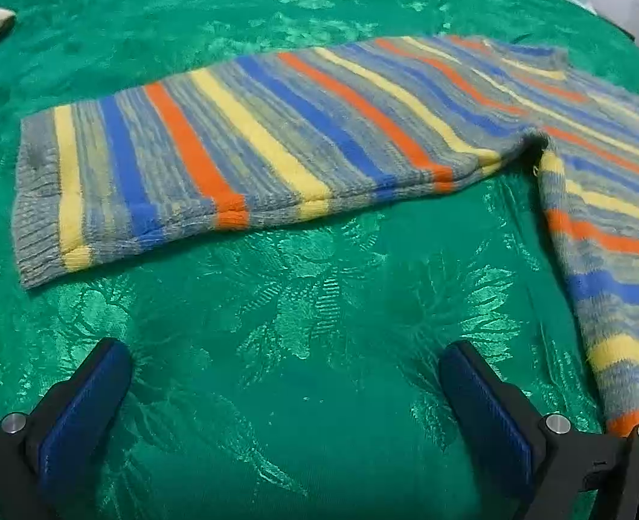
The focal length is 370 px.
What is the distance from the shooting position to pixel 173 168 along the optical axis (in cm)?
12.4

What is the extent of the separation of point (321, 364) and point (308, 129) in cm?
9.5

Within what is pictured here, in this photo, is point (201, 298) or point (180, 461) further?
point (201, 298)

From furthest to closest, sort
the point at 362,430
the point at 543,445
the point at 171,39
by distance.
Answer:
1. the point at 171,39
2. the point at 362,430
3. the point at 543,445

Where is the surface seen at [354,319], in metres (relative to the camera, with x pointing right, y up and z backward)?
(0.010, -0.017, -0.106)

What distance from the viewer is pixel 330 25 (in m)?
0.239

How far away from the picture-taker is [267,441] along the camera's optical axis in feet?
0.273

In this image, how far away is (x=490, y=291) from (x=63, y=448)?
0.418 ft

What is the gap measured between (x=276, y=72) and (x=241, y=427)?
0.166 m

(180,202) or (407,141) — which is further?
(407,141)

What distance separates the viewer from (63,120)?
0.442ft

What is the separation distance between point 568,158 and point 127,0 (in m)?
0.410

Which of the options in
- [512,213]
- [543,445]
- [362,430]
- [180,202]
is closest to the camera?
[543,445]

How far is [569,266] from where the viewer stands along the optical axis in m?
0.116

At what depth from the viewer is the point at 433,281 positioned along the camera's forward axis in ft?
0.383

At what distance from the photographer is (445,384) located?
0.309 feet

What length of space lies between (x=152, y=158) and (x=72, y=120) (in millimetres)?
58

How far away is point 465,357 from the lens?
0.089m

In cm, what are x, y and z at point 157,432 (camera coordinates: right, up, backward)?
(-3.9, -4.4, -8.0)

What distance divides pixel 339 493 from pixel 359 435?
0.053 feet

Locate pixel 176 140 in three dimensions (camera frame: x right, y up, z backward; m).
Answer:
(-0.056, 0.047, -0.134)

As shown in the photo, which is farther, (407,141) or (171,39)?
(171,39)

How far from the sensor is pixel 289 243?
4.64 inches
